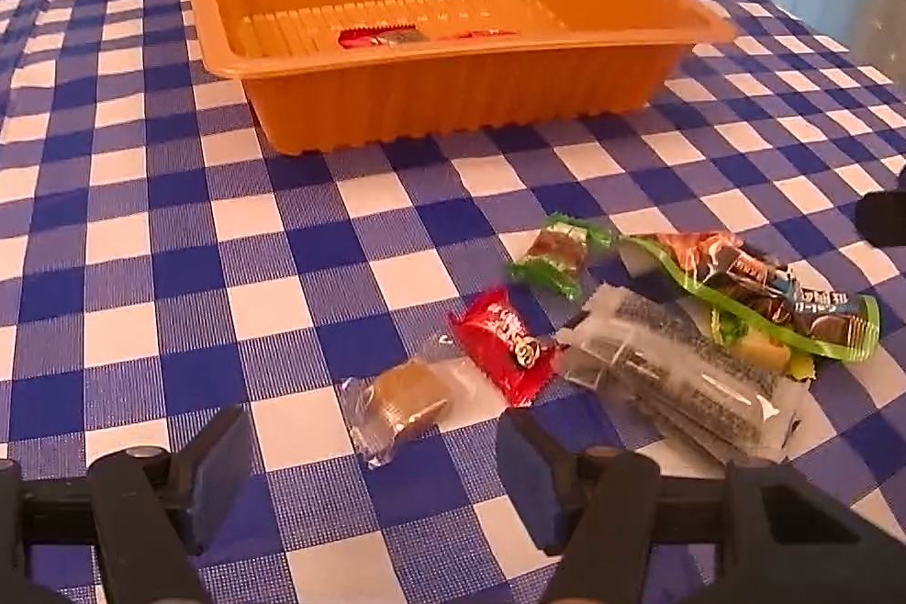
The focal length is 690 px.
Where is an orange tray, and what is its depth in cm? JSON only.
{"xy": [469, 101], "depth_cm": 32.4}
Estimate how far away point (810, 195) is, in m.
0.317
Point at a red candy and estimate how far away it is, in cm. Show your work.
Position in the image: (503, 346)
Edge pixels: (470, 303), (545, 390)
Span in pixels = sqrt((545 - 470)^2 + (390 - 303)^2) = 115 px
Actual span: about 3.9 cm
Depth = focal length * actual span / span in pixels = 690 * 3.9 / 115 = 23.4 cm
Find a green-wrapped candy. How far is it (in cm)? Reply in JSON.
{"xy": [558, 252], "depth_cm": 25.8}
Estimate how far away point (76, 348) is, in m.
0.234
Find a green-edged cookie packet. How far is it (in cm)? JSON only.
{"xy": [754, 289], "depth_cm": 23.2}
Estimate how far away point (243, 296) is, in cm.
25.7
